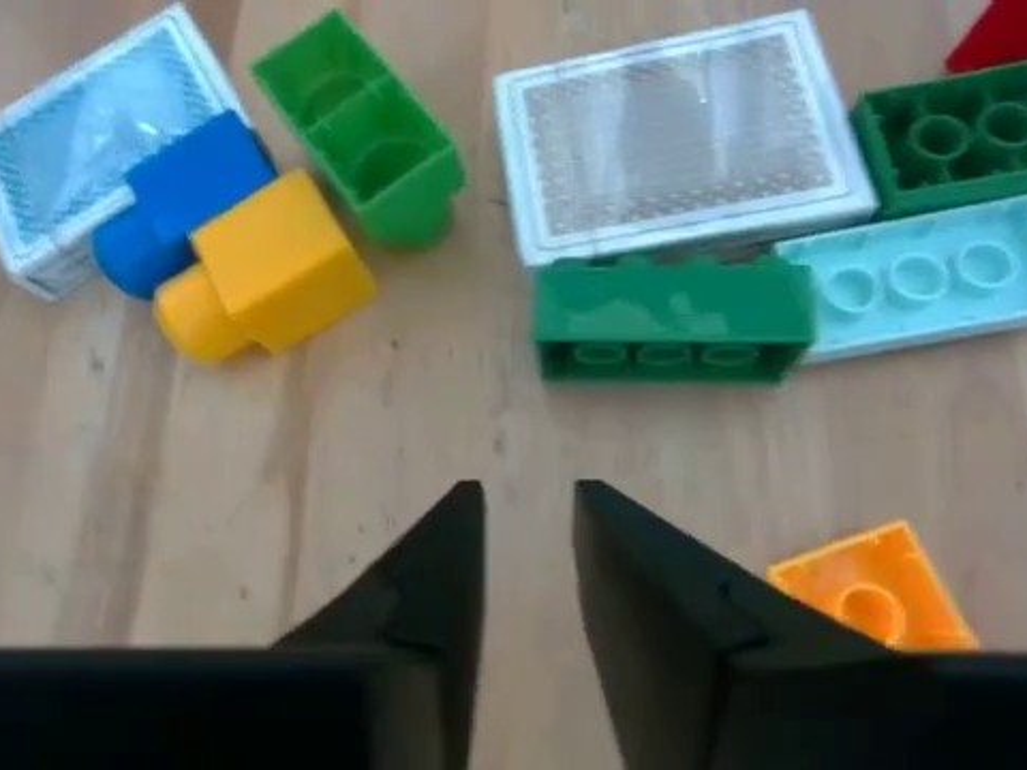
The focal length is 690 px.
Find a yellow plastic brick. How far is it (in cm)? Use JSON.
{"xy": [274, 281], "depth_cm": 18.1}
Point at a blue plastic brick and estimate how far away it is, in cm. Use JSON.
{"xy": [955, 274], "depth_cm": 17.0}
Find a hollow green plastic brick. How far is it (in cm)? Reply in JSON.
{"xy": [974, 137], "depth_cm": 17.1}
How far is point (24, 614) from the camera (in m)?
0.197
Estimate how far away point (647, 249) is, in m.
0.180
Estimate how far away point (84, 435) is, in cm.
21.2
